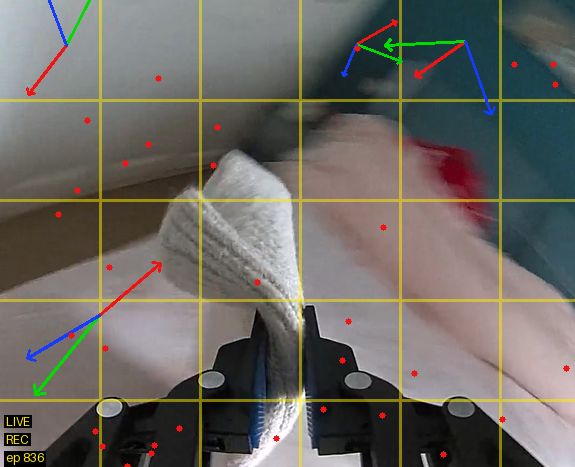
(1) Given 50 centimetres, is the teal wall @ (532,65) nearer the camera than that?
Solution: no
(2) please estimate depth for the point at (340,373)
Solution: 8.5 centimetres
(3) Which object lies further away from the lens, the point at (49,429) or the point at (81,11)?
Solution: the point at (81,11)
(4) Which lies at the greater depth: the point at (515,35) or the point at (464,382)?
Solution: the point at (515,35)
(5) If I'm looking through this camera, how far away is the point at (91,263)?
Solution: 33.2 centimetres
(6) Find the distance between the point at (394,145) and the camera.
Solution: 109.2 centimetres
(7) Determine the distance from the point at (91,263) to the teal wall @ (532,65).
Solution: 201.7 centimetres
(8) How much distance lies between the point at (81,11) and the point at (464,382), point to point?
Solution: 125.0 centimetres
